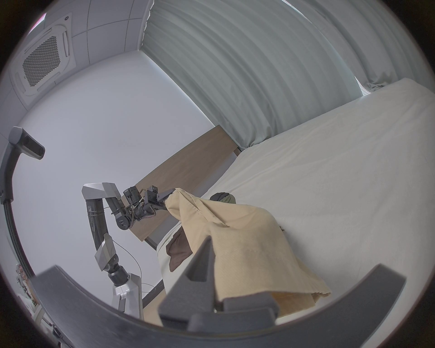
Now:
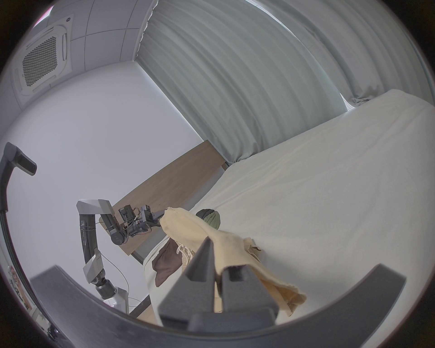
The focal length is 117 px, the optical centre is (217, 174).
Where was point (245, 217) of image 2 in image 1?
[263, 198]
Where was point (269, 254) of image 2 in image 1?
[292, 235]
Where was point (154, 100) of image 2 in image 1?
[163, 87]
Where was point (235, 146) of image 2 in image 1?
[248, 130]
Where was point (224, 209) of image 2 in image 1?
[239, 192]
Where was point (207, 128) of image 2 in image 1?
[218, 113]
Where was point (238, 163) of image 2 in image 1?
[250, 148]
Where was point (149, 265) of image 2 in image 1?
[163, 249]
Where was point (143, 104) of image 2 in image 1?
[152, 92]
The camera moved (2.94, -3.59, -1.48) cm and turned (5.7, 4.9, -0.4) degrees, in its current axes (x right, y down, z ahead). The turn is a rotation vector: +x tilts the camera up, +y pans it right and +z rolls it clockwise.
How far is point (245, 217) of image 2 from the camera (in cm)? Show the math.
In image 1: (263, 198)
Lens distortion: small
Corrected for the turn = (263, 198) rotated by (-5.7, -4.9, 0.4) degrees = (253, 210)
Shift in x = 253 - 245 = 8 px, too small to triangulate
Estimated depth ~ 49.6 cm
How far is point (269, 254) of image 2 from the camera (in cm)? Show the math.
In image 1: (292, 235)
Lens distortion: too large to triangulate
Estimated depth ~ 27.4 cm
